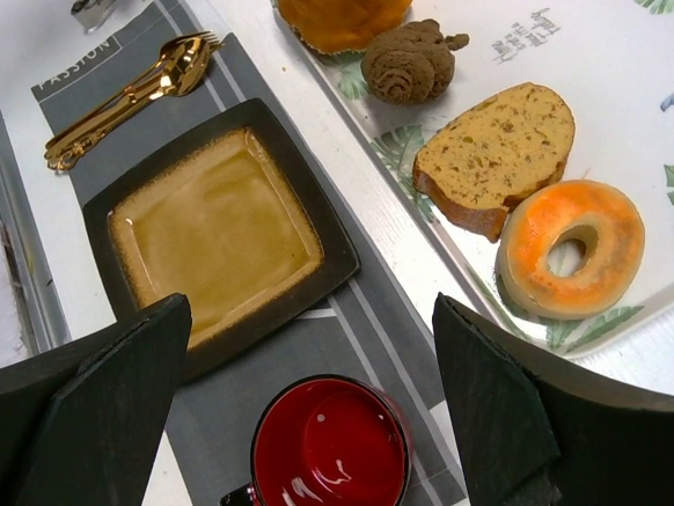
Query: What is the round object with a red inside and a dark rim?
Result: It is a mug.
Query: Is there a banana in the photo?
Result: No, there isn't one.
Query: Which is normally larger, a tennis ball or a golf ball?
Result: A tennis ball is normally larger than a golf ball.
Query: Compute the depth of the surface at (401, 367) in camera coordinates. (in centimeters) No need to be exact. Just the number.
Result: 33
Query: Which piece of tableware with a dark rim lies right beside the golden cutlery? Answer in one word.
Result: Plate
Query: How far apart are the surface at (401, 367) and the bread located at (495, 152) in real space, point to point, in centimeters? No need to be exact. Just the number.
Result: 17
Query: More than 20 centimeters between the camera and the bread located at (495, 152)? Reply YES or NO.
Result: YES.
